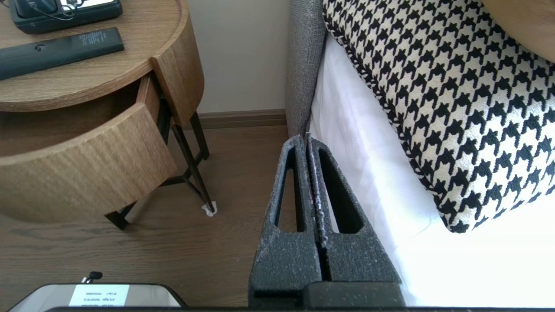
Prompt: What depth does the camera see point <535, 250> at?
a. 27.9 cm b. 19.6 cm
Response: a

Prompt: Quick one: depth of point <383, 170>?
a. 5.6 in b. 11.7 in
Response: b

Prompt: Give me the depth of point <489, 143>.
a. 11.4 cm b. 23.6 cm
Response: b

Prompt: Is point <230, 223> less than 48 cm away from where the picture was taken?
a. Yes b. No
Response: b

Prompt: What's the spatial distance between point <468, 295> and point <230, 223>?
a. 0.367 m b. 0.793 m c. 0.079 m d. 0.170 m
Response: b

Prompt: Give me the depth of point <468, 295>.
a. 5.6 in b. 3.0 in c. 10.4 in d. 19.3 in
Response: c

